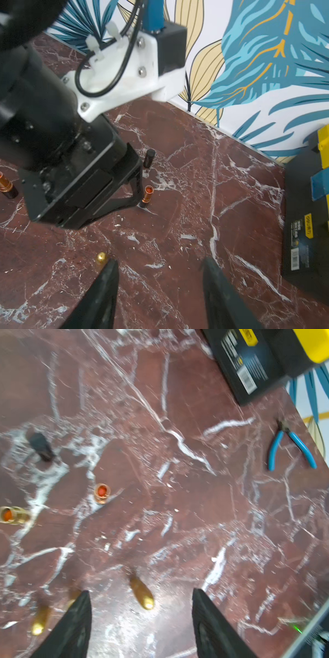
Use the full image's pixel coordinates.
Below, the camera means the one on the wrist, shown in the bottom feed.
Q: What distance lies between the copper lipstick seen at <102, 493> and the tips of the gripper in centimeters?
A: Approximately 14.2 cm.
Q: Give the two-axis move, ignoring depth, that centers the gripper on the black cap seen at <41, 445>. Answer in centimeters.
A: Go 12.3 cm left and 3.4 cm up.
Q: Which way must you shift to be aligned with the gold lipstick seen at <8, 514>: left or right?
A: Looks like left.
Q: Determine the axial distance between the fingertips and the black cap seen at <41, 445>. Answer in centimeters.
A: Around 16.4 cm to go.
